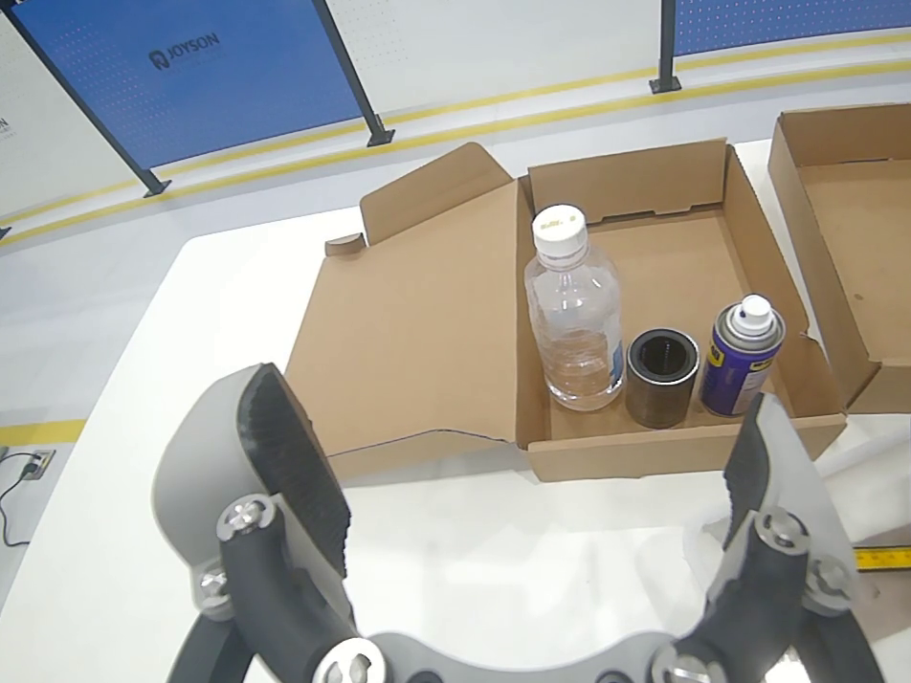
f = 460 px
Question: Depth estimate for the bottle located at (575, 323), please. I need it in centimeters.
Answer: 30.7 cm.

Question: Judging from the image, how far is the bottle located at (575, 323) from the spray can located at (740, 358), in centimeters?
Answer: 10.9 cm.

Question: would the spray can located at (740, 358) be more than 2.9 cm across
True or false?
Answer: True.

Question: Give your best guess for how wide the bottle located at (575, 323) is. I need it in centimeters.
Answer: 6.4 cm.

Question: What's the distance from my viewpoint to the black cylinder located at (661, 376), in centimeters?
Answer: 31.7 cm.

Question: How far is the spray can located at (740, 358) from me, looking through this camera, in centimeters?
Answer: 29.6 cm.

